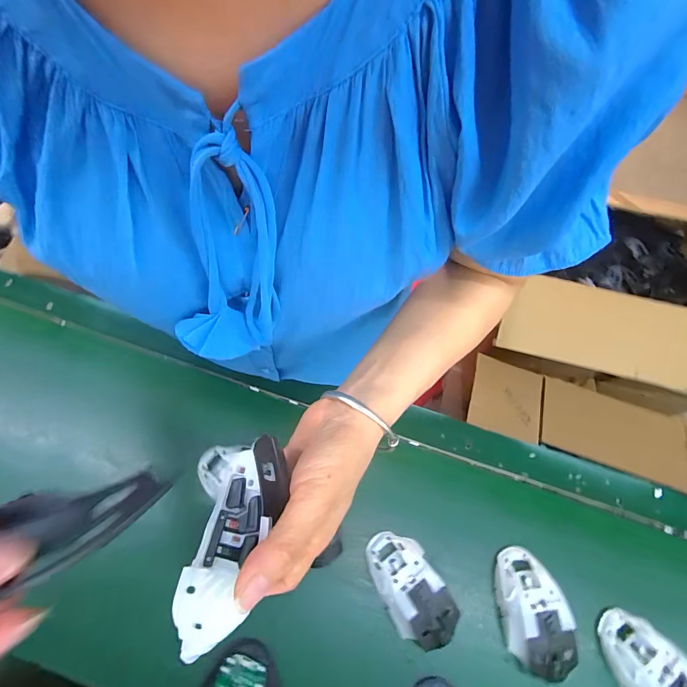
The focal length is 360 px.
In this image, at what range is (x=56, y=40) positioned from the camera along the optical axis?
0.415 ft

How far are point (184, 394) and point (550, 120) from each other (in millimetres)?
561

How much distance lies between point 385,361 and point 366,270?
7.9cm

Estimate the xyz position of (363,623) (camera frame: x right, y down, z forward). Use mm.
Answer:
(22, 309, 393)

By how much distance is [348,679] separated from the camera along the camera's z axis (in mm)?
363

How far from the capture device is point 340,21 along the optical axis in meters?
0.13

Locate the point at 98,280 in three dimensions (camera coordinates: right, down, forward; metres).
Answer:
(-0.141, -0.036, 0.204)

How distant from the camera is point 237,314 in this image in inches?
9.07

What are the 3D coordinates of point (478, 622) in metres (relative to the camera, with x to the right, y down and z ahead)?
(0.149, 0.306, 0.391)

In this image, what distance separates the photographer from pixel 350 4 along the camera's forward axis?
0.12 metres

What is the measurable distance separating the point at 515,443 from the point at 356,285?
15.45 inches

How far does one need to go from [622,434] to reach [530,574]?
656 mm

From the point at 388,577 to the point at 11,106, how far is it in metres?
0.46

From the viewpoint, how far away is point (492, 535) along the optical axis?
0.45 m

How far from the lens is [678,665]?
35.2 cm

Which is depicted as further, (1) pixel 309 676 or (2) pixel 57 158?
(1) pixel 309 676

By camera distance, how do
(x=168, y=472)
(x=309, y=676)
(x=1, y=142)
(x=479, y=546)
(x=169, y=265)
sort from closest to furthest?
1. (x=1, y=142)
2. (x=169, y=265)
3. (x=309, y=676)
4. (x=479, y=546)
5. (x=168, y=472)

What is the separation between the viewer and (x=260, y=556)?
0.18 metres

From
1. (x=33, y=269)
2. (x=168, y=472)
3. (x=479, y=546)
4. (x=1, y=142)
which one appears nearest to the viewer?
(x=1, y=142)

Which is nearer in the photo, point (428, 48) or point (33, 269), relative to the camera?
point (428, 48)

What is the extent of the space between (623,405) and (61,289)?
1227 mm

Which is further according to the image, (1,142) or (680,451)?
(680,451)

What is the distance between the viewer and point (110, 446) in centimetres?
46.8
